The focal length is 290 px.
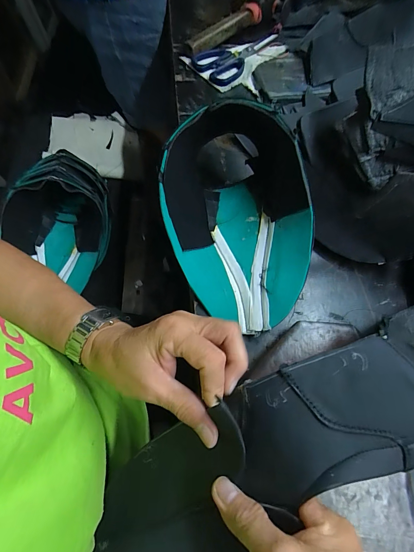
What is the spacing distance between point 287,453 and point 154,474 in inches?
4.78

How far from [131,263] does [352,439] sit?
3.896ft

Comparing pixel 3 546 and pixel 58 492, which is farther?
pixel 58 492

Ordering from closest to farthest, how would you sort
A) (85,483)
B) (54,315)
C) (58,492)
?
(58,492) < (85,483) < (54,315)

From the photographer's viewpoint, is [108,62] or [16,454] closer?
[16,454]

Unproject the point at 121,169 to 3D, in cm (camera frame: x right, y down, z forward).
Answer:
(-20.3, -25.3, 67.4)

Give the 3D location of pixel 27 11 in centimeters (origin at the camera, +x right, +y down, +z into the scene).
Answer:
(-117.2, -172.8, 186.3)

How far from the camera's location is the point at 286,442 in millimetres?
191

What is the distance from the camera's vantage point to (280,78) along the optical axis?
477 millimetres

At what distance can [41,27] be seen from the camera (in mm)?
1856

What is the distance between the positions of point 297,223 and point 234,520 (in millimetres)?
265

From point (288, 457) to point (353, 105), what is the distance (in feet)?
1.21

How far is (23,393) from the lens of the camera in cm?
19.4

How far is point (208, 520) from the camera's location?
8.00 inches

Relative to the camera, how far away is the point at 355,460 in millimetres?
181

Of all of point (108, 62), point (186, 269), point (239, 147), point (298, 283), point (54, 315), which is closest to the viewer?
point (54, 315)

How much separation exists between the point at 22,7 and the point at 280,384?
9.206ft

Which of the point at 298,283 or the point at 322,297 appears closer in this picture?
the point at 298,283

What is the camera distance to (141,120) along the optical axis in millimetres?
727

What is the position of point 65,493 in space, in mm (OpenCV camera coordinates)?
(-104, 160, 210)

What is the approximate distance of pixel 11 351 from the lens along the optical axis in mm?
201

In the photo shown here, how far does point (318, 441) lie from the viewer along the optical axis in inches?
7.34

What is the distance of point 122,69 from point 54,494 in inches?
30.24
